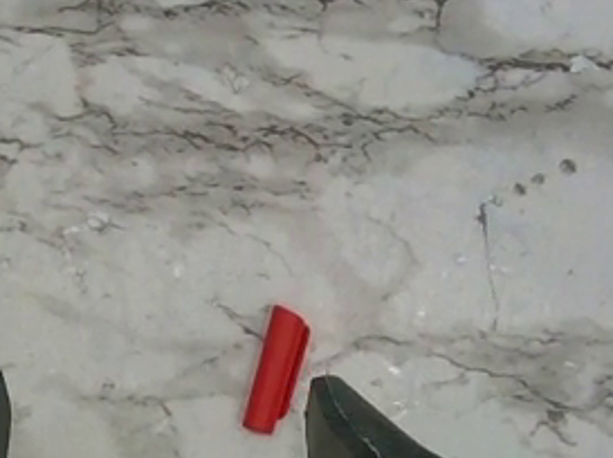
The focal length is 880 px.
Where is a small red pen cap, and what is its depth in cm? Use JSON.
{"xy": [284, 346], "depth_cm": 29.2}
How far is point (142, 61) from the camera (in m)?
0.309
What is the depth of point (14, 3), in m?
0.310
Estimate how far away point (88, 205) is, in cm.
30.4
